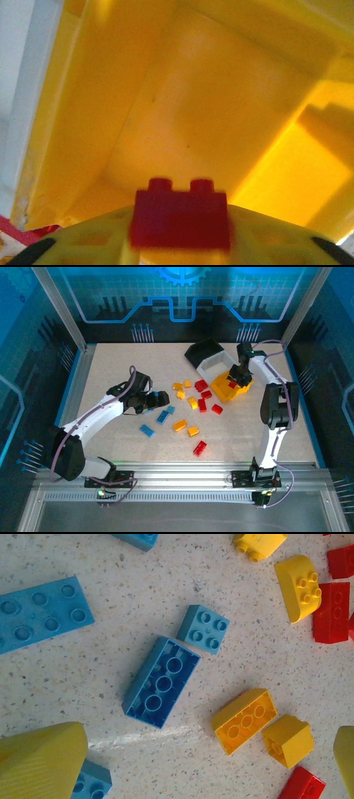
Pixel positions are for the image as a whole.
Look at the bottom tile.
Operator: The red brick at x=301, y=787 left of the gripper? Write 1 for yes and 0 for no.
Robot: 0
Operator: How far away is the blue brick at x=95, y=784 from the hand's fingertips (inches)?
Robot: 5.3 inches
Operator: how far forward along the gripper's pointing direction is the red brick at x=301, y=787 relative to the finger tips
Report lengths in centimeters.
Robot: 11.0 centimeters
